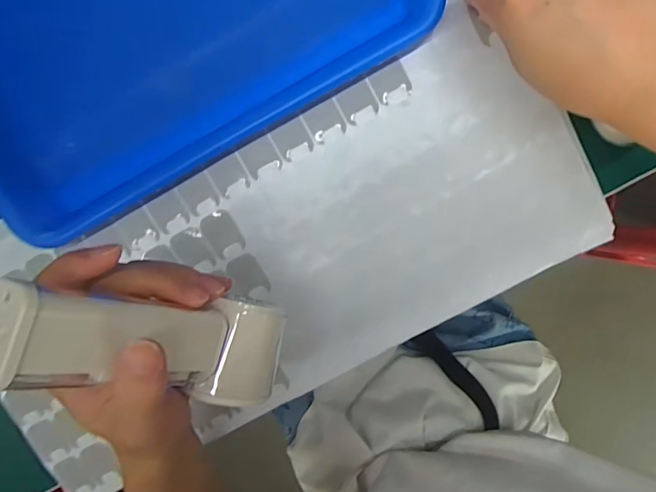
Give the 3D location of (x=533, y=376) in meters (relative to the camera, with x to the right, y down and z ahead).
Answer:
(0.226, 0.144, 0.474)

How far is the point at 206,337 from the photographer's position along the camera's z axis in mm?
256

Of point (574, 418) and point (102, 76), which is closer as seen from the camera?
point (102, 76)

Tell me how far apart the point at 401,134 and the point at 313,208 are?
0.083 metres

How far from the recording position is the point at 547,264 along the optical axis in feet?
1.032

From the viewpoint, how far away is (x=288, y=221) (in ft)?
1.102

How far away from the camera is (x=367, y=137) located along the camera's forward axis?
318 millimetres

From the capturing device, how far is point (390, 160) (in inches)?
12.55

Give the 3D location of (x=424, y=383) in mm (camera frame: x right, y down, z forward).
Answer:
(107, 152, 485)

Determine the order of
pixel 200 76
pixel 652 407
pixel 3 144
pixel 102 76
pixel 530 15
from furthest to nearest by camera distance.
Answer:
pixel 652 407
pixel 200 76
pixel 102 76
pixel 3 144
pixel 530 15

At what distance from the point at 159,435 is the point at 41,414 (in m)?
0.223

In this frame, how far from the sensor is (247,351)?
27.0cm

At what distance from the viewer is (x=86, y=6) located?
0.459 meters

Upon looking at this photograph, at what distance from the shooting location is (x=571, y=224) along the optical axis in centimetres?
30.8

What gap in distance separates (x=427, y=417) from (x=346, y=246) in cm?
23.0

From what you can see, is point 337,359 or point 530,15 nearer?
point 530,15

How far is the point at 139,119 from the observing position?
1.831 ft

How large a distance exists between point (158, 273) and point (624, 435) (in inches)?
50.47

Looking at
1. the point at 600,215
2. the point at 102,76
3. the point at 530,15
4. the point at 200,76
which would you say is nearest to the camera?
the point at 530,15

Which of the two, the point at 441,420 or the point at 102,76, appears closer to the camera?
the point at 441,420

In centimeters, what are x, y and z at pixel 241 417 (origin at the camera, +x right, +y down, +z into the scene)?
(-6.9, 13.8, 36.6)

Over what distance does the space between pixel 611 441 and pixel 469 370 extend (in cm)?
93.2

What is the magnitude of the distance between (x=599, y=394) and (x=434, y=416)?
92.4 centimetres
